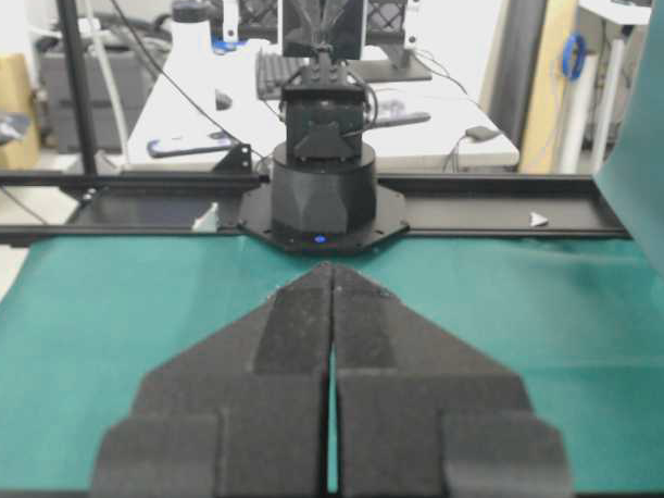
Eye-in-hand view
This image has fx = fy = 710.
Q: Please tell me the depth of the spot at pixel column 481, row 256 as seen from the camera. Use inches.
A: 31.0 inches
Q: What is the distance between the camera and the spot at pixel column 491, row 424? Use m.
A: 0.082 metres
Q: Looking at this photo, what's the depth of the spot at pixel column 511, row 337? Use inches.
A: 25.7 inches
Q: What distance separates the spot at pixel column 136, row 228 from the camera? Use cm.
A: 81.3 centimetres
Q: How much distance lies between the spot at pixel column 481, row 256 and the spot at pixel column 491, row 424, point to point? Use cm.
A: 72.1 centimetres
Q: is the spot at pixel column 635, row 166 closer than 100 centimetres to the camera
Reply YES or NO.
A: YES
